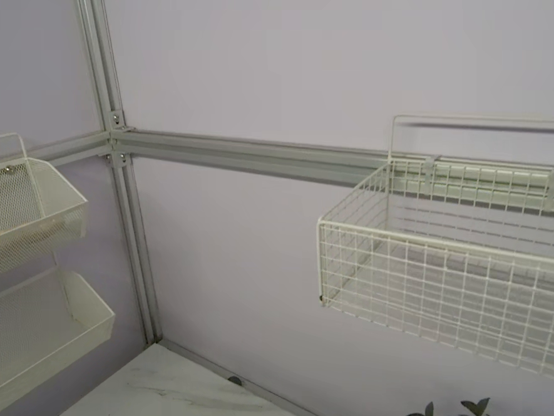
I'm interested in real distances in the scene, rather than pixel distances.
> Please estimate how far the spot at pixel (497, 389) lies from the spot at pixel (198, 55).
Approximately 0.541 meters.
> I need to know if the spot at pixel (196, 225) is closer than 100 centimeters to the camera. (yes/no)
yes
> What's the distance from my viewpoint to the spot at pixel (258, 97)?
Estimated at 0.559 meters.
